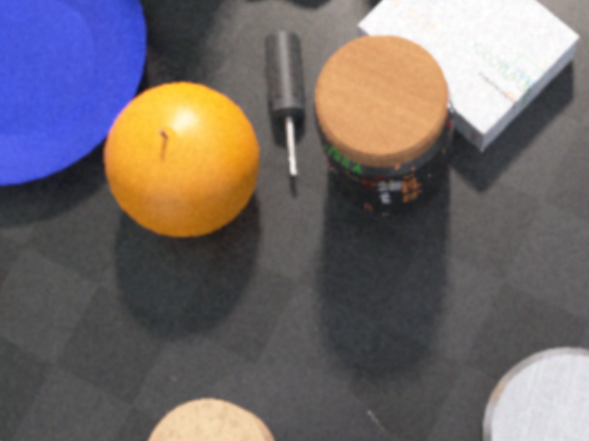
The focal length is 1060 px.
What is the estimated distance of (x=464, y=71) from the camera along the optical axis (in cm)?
55.9

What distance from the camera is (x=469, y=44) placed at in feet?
1.846

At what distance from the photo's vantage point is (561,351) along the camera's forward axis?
1.677ft

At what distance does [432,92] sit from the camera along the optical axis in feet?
1.593

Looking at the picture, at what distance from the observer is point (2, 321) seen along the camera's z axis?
1.926 ft

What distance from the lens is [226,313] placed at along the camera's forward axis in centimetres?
57.2
